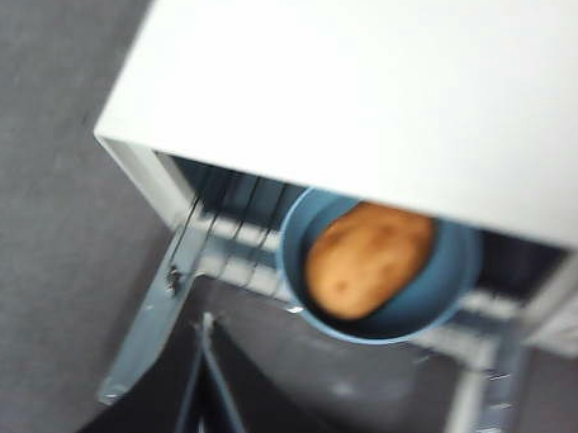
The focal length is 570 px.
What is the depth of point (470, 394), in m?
0.428
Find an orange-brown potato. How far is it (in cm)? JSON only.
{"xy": [374, 248], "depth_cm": 34.7}
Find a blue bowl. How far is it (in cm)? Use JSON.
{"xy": [425, 304], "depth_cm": 35.9}
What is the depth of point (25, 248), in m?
0.585
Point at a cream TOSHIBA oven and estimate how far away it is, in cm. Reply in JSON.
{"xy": [407, 67], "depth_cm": 31.1}
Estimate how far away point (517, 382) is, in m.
0.423
